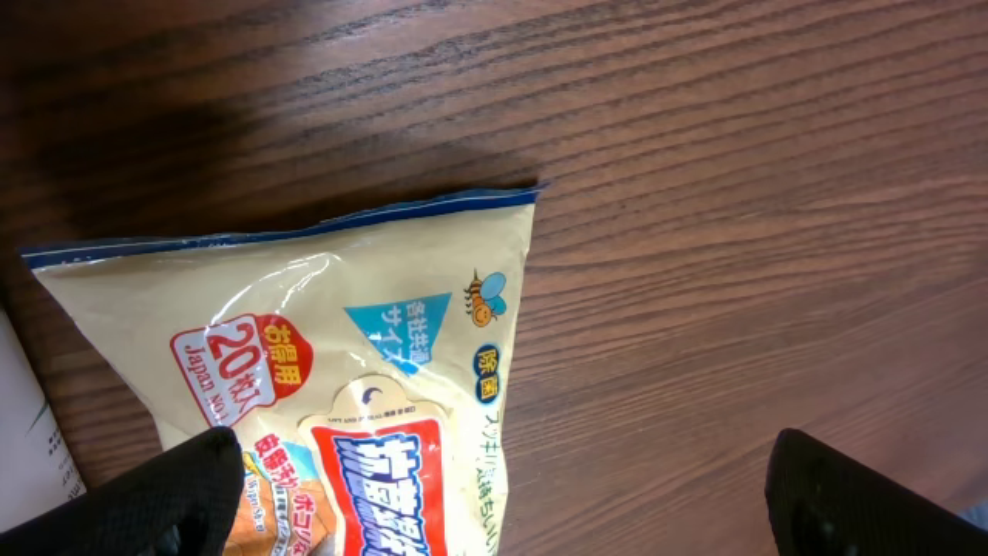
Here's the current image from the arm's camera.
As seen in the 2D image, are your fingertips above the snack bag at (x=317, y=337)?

No

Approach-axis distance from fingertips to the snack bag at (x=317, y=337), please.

About 5.1 centimetres

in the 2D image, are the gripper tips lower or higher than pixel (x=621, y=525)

Higher

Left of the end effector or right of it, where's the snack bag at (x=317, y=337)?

Left

